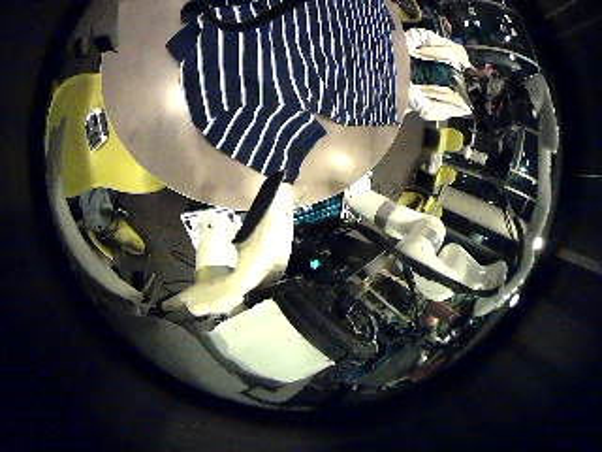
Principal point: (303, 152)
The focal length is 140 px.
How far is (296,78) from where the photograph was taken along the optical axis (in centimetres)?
23.7

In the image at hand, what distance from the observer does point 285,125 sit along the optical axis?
252 mm

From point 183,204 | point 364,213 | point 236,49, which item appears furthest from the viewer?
point 183,204

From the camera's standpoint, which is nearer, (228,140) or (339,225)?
(228,140)

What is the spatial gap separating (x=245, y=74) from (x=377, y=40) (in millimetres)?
398

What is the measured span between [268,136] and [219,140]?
8.1 centimetres

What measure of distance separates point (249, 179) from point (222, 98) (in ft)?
0.47

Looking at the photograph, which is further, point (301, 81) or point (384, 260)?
point (384, 260)

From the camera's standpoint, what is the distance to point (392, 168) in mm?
1882

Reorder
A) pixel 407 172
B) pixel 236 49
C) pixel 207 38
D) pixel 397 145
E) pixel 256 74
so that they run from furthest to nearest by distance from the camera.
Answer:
pixel 407 172 > pixel 397 145 > pixel 256 74 > pixel 236 49 > pixel 207 38

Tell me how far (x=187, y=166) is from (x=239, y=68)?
6.93 inches

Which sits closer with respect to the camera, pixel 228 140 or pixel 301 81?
pixel 228 140

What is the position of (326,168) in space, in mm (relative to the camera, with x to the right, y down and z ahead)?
(53, 37, 323)

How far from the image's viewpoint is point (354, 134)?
0.34m

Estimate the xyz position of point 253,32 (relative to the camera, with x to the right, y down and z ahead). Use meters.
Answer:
(-0.077, -0.183, 0.169)

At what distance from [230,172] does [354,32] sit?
42.6cm

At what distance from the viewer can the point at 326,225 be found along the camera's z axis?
0.46 meters

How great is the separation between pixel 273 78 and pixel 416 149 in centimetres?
296.0

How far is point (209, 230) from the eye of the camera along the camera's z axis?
255 mm

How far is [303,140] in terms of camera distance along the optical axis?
0.886 ft

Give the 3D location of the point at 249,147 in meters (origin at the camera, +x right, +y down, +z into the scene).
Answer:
(-0.090, -0.008, 0.229)

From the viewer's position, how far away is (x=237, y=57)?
173mm

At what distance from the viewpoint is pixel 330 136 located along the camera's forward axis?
310mm
